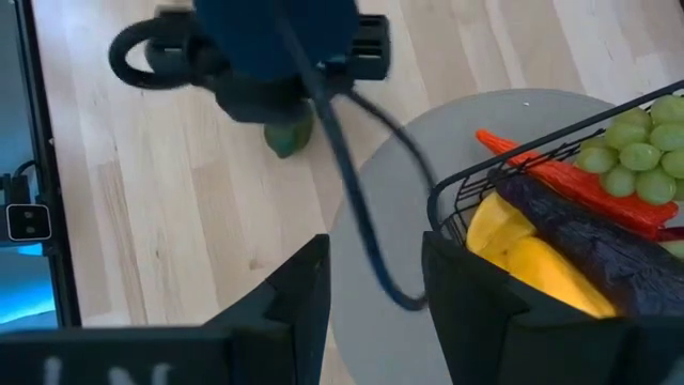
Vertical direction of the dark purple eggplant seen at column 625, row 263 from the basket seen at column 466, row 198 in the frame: down
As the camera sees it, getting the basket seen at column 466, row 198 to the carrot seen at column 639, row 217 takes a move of 3.0 in right, 0.4 in down and 4.3 in back.
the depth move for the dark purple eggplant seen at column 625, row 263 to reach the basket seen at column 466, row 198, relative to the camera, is farther
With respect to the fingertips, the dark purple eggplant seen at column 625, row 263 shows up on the right side of the frame.
